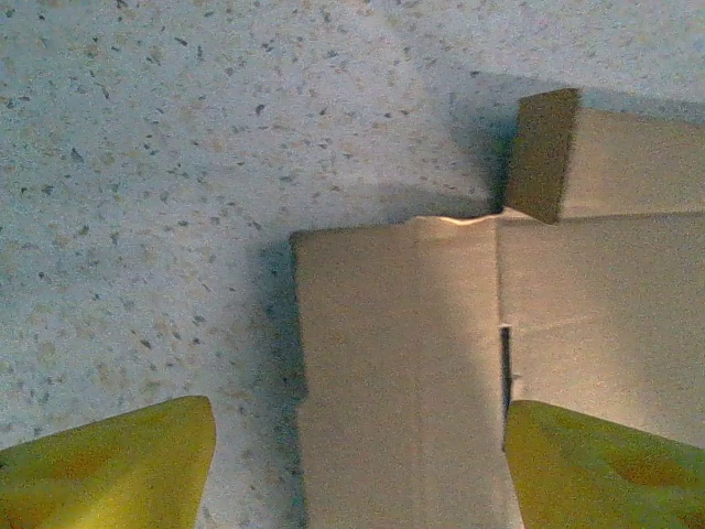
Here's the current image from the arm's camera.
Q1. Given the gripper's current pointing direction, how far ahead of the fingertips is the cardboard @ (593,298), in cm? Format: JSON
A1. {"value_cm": 13.0}

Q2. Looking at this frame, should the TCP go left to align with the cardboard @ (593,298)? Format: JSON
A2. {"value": false}

